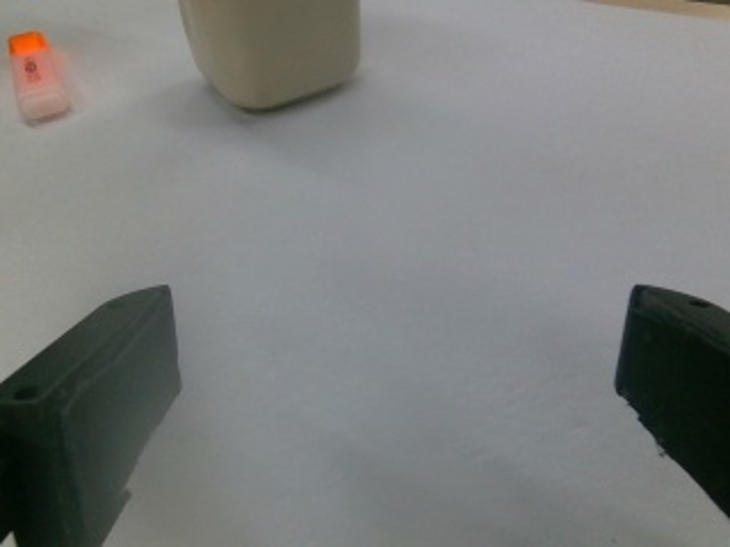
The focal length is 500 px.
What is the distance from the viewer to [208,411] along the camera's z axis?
0.140 m

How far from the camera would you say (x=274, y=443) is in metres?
0.133

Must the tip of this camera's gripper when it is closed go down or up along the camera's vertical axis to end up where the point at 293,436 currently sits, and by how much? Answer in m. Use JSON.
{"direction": "down", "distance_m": 0.038}

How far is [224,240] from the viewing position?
192mm

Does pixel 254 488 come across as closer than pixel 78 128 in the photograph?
Yes

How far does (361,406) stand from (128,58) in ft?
1.007

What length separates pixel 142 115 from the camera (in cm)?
27.0

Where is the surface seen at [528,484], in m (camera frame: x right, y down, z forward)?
(0.040, 0.052, 0.122)

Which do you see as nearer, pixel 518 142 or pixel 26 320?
pixel 26 320

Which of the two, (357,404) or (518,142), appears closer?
(357,404)

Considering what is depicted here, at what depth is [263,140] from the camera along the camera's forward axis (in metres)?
0.243

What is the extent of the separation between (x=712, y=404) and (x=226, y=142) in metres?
0.225

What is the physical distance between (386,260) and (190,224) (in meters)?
0.083

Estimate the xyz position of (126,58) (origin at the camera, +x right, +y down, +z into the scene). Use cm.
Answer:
(-16.1, -14.6, 32.9)

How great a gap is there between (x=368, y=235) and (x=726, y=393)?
133mm

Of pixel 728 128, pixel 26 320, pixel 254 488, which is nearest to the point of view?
pixel 254 488

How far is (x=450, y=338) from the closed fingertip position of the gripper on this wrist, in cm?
4.8

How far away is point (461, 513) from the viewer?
0.118 meters

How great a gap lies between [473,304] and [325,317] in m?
0.049

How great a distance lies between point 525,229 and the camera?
18.8 centimetres

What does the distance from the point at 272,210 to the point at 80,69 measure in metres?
0.219

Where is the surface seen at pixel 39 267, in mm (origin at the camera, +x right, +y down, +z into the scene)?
(-125, -2, 186)

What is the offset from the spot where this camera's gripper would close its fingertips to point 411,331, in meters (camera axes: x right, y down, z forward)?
(0.009, 0.012, 0.044)

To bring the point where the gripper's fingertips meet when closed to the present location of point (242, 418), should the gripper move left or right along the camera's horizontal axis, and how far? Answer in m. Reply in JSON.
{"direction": "left", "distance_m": 0.040}

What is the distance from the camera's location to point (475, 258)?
17.8 centimetres

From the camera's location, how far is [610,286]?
0.545ft

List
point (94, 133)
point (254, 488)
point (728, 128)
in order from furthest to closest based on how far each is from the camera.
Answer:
point (94, 133)
point (728, 128)
point (254, 488)
